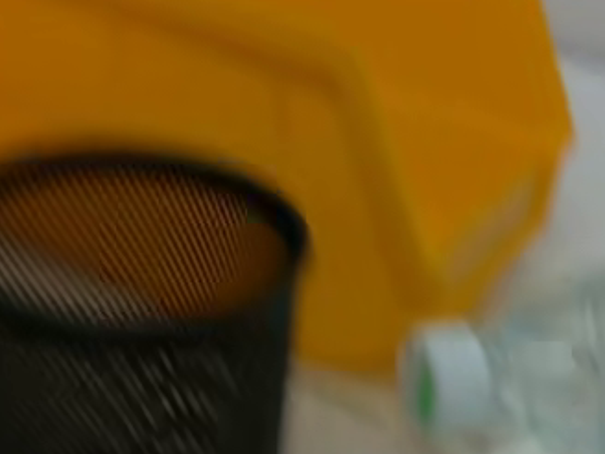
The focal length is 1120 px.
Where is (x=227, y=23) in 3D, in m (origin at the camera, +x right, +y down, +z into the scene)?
(-0.022, -0.060, 0.341)

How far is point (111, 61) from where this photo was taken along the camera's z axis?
375 mm

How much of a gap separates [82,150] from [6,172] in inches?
0.75

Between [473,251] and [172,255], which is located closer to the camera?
[172,255]

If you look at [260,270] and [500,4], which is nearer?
[260,270]

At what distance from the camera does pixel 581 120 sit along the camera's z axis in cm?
63.8

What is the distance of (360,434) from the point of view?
0.360 m

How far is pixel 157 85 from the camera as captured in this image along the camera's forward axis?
368 millimetres

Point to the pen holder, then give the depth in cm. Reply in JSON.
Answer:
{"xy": [117, 425], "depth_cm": 22.5}

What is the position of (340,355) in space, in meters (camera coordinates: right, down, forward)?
(0.013, 0.044, 0.381)

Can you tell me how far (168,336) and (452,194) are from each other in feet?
0.844

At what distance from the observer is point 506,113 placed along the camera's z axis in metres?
0.445

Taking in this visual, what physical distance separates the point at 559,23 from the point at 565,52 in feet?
0.064

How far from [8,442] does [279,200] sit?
0.082 meters

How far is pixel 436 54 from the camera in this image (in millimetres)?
453

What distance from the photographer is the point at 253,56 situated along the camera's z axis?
0.342 meters

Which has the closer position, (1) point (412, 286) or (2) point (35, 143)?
(1) point (412, 286)

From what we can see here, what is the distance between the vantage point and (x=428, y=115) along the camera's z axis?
454 millimetres
